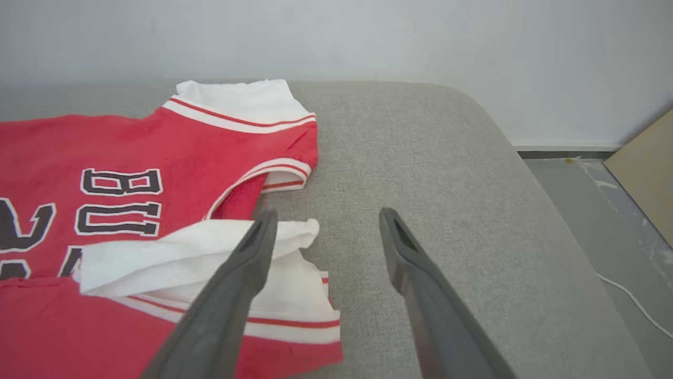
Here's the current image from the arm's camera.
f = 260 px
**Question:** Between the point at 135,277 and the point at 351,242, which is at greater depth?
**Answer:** point at 351,242

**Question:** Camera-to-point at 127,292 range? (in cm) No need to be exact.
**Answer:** 15

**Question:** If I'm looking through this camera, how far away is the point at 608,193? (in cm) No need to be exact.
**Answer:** 76

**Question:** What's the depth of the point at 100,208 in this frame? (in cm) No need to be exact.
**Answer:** 19

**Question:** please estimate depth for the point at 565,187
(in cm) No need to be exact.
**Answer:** 76

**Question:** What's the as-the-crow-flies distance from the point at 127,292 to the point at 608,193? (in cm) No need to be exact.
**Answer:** 115

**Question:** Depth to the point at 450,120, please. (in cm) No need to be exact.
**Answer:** 34

